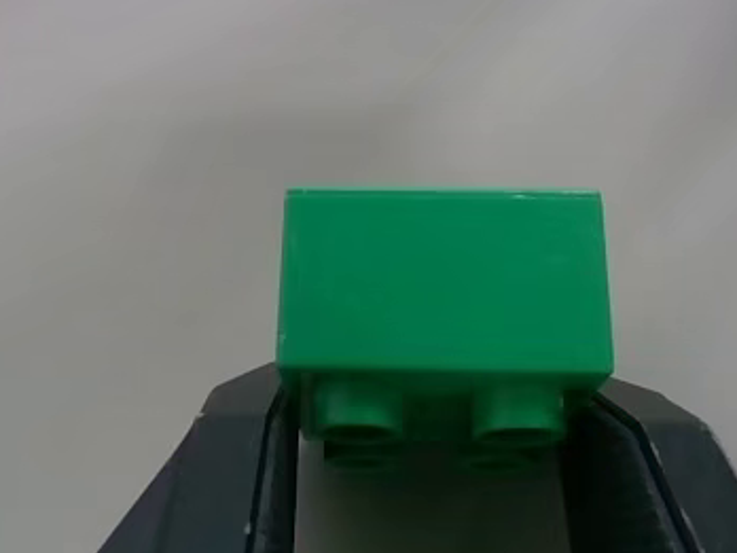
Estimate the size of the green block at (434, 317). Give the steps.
True size ≈ 3.3 cm
Edge pixels: (278, 317), (610, 317)
Apparent size = 610 − 278 = 332 px
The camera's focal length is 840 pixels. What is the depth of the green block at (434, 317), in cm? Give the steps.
Depth = focal length × true size ÷ apparent size = 840 × 3.3 ÷ 332 = 8.3 cm
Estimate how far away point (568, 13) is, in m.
0.13
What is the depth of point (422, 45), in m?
0.13
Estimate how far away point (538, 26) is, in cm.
13.2
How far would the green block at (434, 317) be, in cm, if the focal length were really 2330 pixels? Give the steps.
Depth = focal length × true size ÷ apparent size = 2330 × 3.3 ÷ 332 = 23.2 cm
